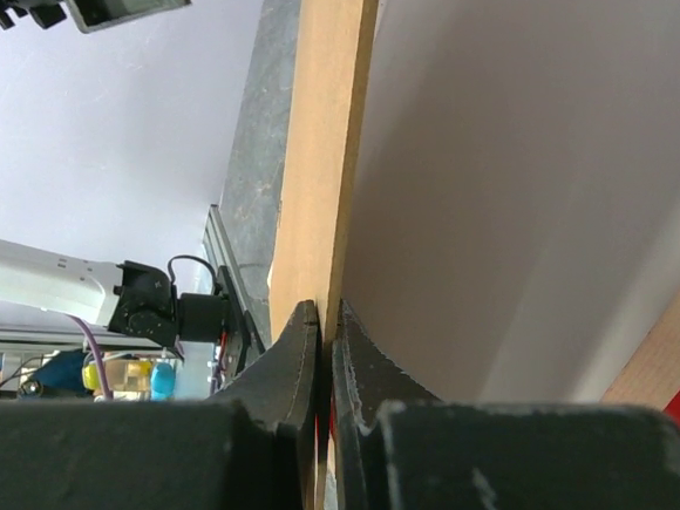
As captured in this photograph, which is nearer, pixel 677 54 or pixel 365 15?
pixel 365 15

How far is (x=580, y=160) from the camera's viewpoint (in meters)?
0.188

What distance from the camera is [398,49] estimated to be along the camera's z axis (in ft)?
1.070

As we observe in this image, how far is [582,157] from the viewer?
18.8cm

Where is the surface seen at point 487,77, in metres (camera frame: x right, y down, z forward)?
(0.071, -0.086, 0.245)

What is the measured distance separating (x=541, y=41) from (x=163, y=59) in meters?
0.703

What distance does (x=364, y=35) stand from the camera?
0.344 feet

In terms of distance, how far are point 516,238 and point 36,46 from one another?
2.544 feet

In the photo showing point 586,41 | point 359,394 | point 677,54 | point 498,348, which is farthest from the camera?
point 498,348

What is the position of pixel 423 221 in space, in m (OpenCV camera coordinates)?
(0.047, -0.019, 0.283)

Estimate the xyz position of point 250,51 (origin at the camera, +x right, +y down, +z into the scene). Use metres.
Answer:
(-0.145, -0.331, 0.813)

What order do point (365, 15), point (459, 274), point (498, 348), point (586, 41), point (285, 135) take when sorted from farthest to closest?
1. point (285, 135)
2. point (459, 274)
3. point (498, 348)
4. point (586, 41)
5. point (365, 15)

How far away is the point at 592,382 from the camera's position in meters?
0.176

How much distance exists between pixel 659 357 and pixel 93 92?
827 mm

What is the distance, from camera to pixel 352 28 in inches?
4.38

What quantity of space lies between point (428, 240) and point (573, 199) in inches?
3.78

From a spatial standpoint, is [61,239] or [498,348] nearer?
[498,348]

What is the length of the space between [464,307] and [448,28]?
6.09 inches

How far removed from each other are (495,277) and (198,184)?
742 mm

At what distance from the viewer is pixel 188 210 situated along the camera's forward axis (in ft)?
2.959

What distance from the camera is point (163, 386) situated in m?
1.010

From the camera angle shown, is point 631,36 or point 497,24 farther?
point 497,24

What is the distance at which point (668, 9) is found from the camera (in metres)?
0.161
